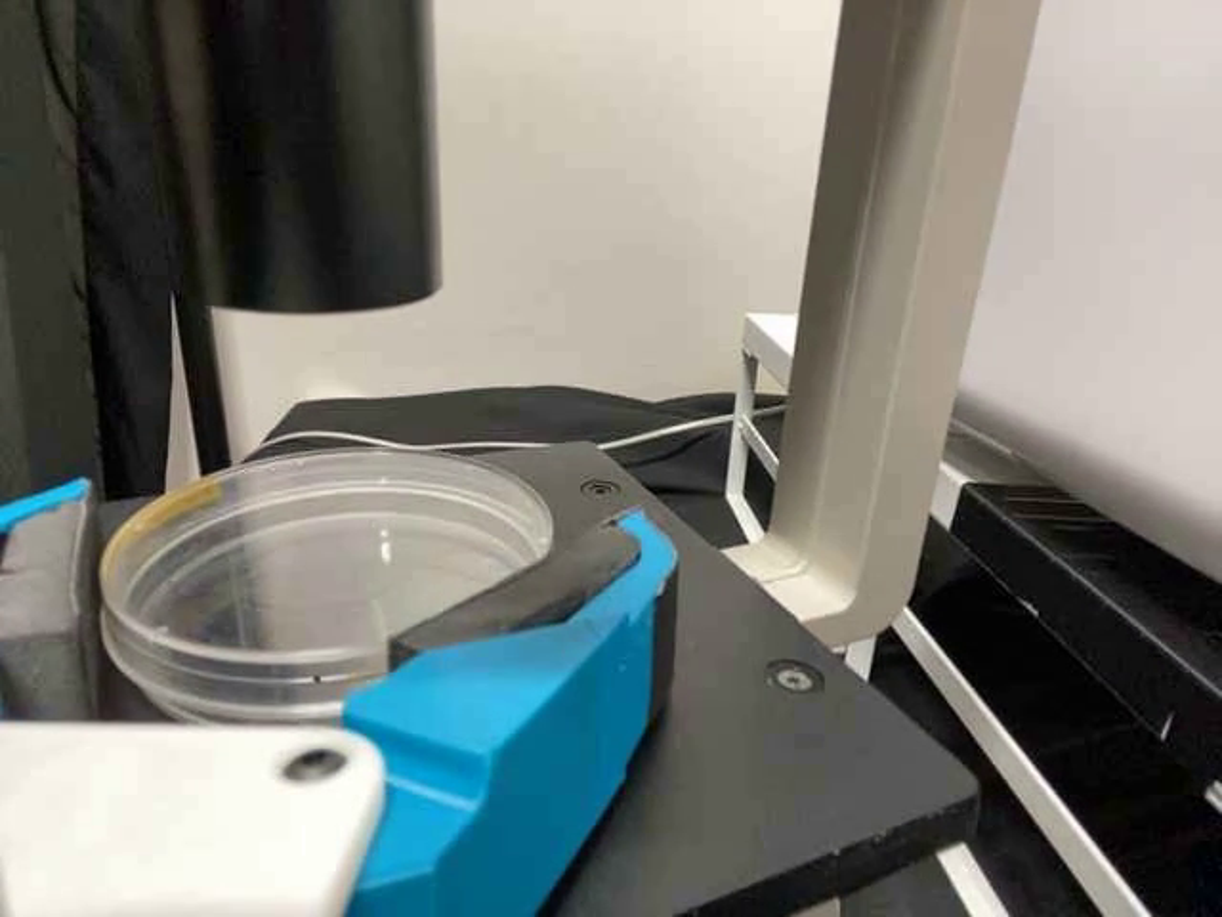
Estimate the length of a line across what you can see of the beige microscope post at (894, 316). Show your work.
Physical span ~ 4.1 cm
Endpoints: (803, 297), (969, 332)
Span in the image = sqrt((969 - 803)**2 + (332 - 297)**2) = 170 px
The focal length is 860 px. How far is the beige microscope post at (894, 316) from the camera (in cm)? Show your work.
Depth = focal length * physical span / span in the image = 860 * 4.1 / 170 = 20.7 cm
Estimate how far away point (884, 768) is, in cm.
15.8
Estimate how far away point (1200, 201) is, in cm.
23.7
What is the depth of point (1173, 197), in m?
0.25
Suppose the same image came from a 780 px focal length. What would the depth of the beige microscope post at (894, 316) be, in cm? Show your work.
Depth = focal length * physical span / span in the image = 780 * 4.1 / 170 = 18.8 cm
